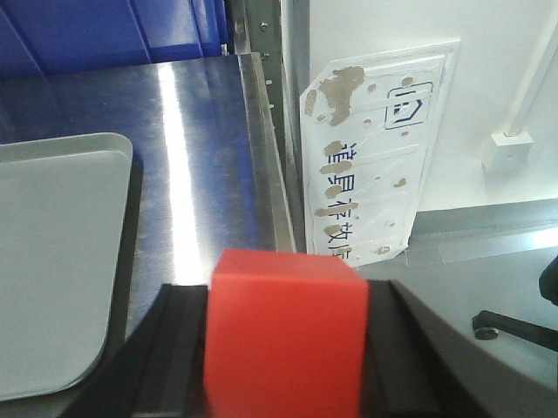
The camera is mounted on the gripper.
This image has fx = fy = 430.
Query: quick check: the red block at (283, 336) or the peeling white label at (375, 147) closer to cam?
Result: red block
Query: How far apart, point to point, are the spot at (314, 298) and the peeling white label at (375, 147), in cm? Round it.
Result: 88
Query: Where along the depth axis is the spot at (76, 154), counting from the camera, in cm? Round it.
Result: 41
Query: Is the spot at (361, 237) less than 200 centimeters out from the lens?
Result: yes
